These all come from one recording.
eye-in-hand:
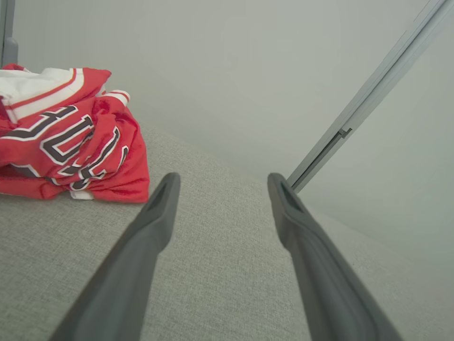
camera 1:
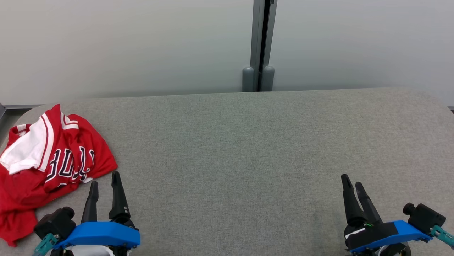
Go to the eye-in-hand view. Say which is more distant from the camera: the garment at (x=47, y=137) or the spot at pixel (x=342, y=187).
I think the spot at pixel (x=342, y=187).

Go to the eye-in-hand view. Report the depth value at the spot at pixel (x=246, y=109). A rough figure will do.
Close to 0.67 m.

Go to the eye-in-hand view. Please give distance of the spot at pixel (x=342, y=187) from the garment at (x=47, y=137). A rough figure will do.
Roughly 0.77 m in a straight line.

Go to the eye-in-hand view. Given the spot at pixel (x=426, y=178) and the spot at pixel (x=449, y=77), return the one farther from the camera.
The spot at pixel (x=426, y=178), it's more distant.

